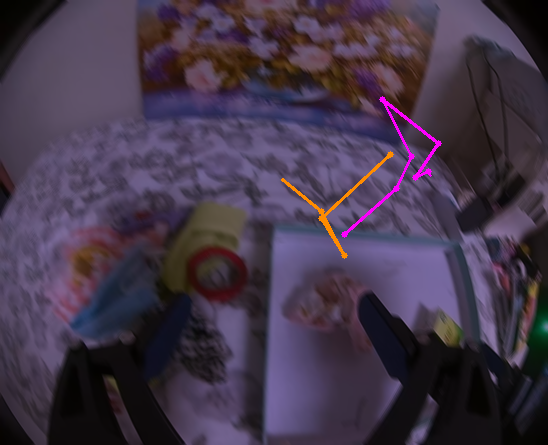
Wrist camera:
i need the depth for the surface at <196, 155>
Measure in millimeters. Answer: 310
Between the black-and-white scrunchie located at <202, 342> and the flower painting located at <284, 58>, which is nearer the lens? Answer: black-and-white scrunchie
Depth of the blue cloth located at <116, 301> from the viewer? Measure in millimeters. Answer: 113
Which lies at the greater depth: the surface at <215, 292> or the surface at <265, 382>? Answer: surface at <215, 292>
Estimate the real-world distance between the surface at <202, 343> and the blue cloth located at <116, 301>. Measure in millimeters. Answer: 72
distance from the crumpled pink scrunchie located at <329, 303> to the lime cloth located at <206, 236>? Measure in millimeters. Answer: 137
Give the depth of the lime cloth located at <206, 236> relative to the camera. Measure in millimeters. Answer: 206
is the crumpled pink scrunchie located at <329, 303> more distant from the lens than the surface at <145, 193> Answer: No
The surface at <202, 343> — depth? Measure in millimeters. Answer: 138
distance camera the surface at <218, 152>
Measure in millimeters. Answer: 317
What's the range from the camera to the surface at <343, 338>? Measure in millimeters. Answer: 188
